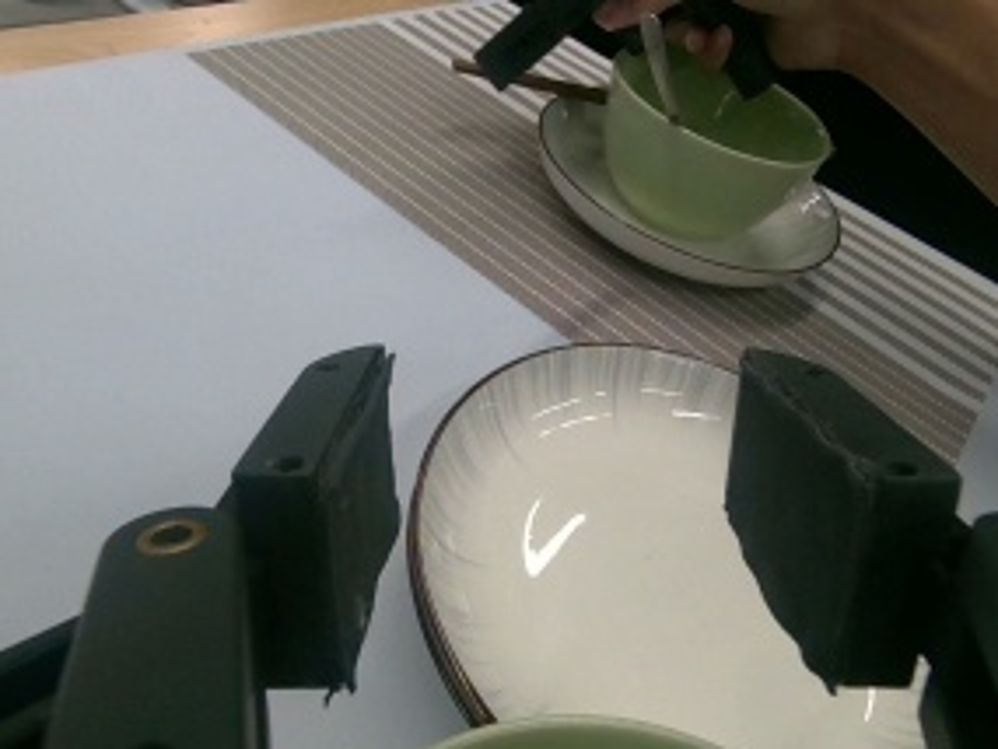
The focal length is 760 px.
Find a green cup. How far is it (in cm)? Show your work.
Location: (709, 173)
Endpoints: (608, 118), (793, 184)
Apparent size = sqrt((793 - 608)^2 + (184 - 118)^2) = 196 px
Physical size: about 9.7 cm
Depth = focal length * physical size / apparent size = 760 * 9.7 / 196 = 37.6 cm
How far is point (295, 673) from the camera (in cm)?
8.3
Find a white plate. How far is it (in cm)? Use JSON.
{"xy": [593, 614], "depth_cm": 23.8}
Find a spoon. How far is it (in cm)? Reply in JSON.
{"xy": [660, 64], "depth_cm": 38.3}
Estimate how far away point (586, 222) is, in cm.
38.8
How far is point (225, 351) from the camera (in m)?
0.283
